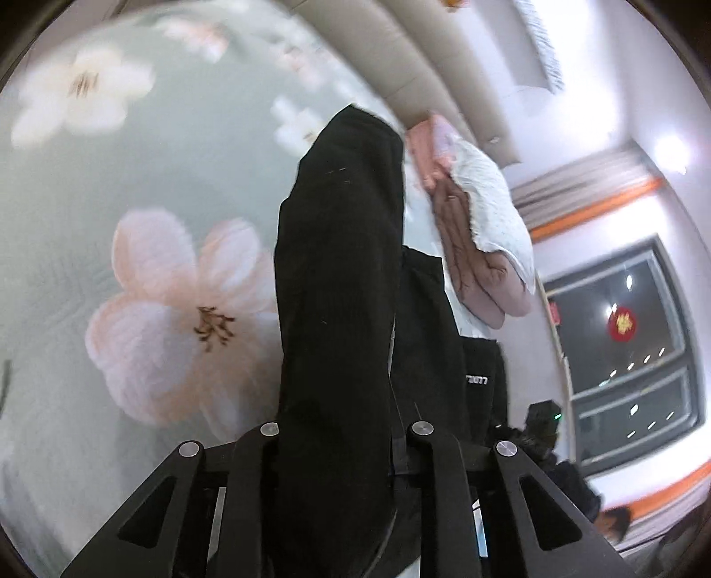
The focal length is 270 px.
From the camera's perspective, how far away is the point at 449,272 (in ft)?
3.001

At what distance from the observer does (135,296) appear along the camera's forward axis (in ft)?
0.506

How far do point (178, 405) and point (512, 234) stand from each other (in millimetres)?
1035

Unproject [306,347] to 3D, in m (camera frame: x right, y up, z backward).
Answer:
(-0.015, -0.015, -0.093)

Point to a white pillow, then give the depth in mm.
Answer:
(484,222), 839 mm

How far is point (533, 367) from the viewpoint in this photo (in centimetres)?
161.1

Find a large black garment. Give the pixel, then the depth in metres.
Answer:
[342, 266], 0.106 metres

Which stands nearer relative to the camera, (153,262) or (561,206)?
(153,262)

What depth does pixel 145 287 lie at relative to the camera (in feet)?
0.533

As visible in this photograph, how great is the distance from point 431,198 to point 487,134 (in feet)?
2.812

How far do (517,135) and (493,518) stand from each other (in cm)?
226.1

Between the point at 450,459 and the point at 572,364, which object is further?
the point at 572,364

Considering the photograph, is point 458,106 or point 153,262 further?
point 458,106

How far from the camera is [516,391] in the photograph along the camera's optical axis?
1640 millimetres

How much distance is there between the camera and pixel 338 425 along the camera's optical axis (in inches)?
3.03

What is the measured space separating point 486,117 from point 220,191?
5.658 ft

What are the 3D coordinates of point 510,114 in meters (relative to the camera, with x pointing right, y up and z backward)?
(1.100, 1.304, -1.332)

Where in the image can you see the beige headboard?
(422, 58)

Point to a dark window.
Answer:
(630, 347)

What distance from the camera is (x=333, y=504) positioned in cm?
6.2

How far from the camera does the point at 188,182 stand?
21.5 cm
